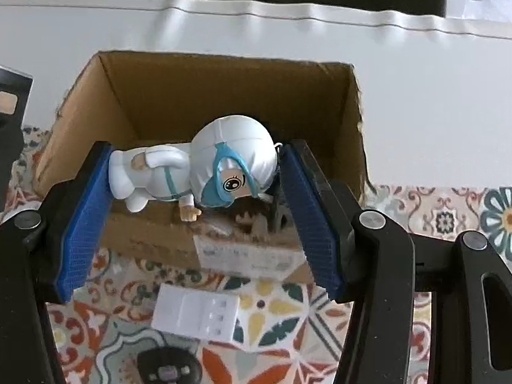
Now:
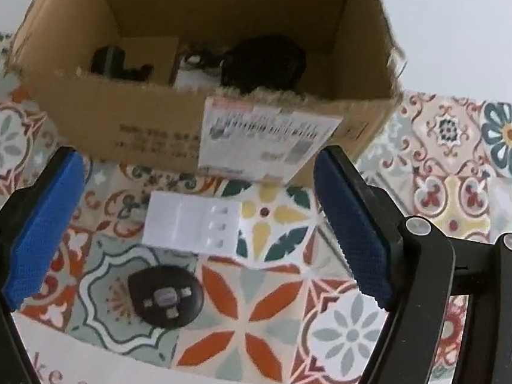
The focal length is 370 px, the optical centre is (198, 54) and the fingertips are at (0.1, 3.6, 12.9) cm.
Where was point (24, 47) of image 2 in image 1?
[46, 172]
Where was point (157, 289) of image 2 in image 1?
[161, 366]
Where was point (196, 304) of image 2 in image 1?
[194, 379]
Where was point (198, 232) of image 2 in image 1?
[199, 321]
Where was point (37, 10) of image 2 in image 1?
[56, 137]
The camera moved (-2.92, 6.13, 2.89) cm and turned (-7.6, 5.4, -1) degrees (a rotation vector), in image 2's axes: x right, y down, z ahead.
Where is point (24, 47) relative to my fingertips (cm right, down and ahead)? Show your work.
In image 1: (46, 172)
Lens distortion: too large to triangulate
Estimated depth ≈ 22.7 cm
Right of the camera ≈ -11.6 cm
Down from the camera ≈ -0.5 cm
Offset = (right, down, depth) - fingertips = (-11.6, -0.5, 22.7) - (0.1, 3.6, 12.9) = (-11.7, -4.1, 9.8) cm
Would closing now pinch that exact spot? no
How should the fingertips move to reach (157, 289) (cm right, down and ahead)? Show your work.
In image 1: (161, 366)
Lens distortion: too large to triangulate
Estimated depth ≈ 23.3 cm
Right of the camera ≈ -3.1 cm
Down from the camera ≈ 17.4 cm
Offset = (right, down, depth) - fingertips = (-3.1, 17.4, 23.3) - (0.1, 3.6, 12.9) = (-3.2, 13.8, 10.4) cm
Would closing now pinch that exact spot? no
